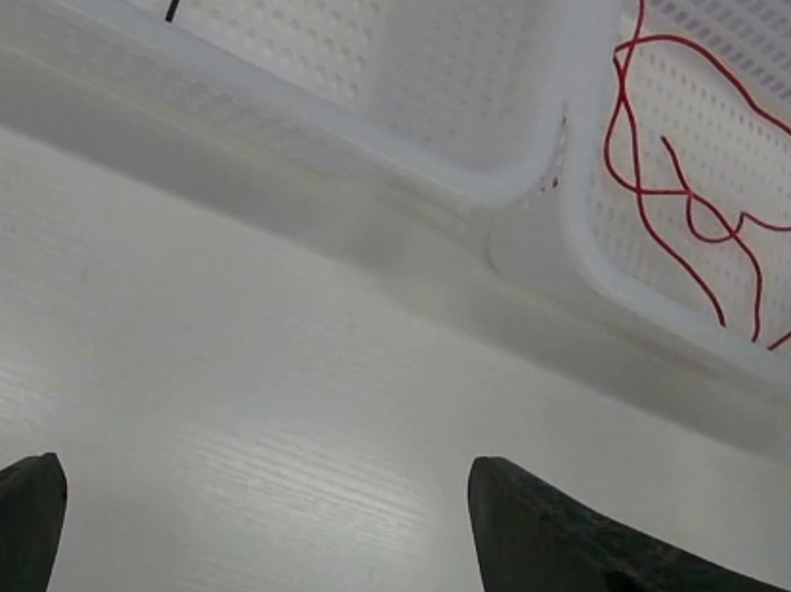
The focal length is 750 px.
Please estimate how far the basket at (329, 42) lies ahead of the gripper tips along its pointing axis.
Answer:
0.284 m
what's the side-to-side gap from the fingers to the basket at (329, 42)
Answer:
0.024 m right
